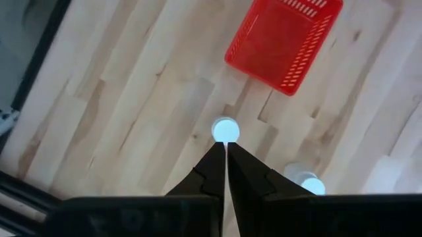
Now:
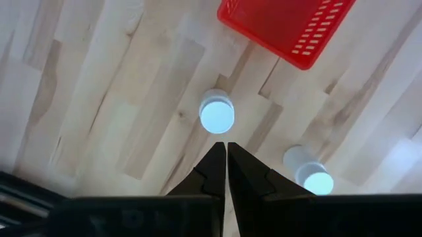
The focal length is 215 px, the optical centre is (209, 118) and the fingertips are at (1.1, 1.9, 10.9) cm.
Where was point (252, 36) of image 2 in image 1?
[250, 73]
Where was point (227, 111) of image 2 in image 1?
[234, 127]
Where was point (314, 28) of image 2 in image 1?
[296, 67]
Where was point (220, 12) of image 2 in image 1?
[226, 57]
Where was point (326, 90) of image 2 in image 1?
[312, 115]
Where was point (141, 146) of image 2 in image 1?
[161, 164]
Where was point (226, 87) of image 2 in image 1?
[232, 113]
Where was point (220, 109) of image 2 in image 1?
[229, 125]
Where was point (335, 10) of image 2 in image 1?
[310, 51]
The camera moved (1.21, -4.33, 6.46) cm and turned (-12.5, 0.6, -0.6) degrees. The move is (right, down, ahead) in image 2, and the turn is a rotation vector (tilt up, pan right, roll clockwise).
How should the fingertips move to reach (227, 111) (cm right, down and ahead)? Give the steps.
Same point in image 1: (234, 127)
Lens distortion: small
Without the rotation = (234, 127) rotated by (12.5, -0.6, 0.6) degrees = (232, 80)
Disparity in y = 80 - 111 = -31 px
Pixels from centre = 80 - 118 = -38 px
Depth = (focal length * move down - pixels from centre * move ahead) / disparity = (215 * (-4.33) - (-38) * 6.46) / (-31) = (-930.95 - (-245.48)) / (-31) = -685.47 / (-31) = 22.1 cm
Right of the camera = (x - centre x) * depth / focal length = (227 - 209) * 22.1 / 215 = 1.9 cm
Down from the camera = (y - centre y) * depth / focal length = (111 - 118) * 22.1 / 215 = -0.7 cm
From the fingertips = (right, down, depth) - fingertips = (1.9, -0.7, 22.1) - (1.1, 1.9, 10.9) = (0.8, -2.6, 11.2) cm
Between the fingers? no
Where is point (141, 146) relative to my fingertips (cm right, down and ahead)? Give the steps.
Same point in image 1: (161, 164)
Lens distortion: small
Without the rotation = (161, 164) rotated by (12.5, -0.6, 0.6) degrees = (159, 116)
Disparity in y = 116 - 146 = -30 px
Pixels from centre = 116 - 118 = -2 px
Depth = (focal length * move down - pixels from centre * move ahead) / disparity = (215 * (-4.33) - (-2) * 6.46) / (-30) = (-930.95 - (-12.92)) / (-30) = -918.03 / (-30) = 30.6 cm
Right of the camera = (x - centre x) * depth / focal length = (141 - 209) * 30.6 / 215 = -9.7 cm
Down from the camera = (y - centre y) * depth / focal length = (146 - 118) * 30.6 / 215 = 4.0 cm
From the fingertips = (right, down, depth) - fingertips = (-9.7, 4.0, 30.6) - (1.1, 1.9, 10.9) = (-10.8, 2.1, 19.7) cm
Between the fingers? no
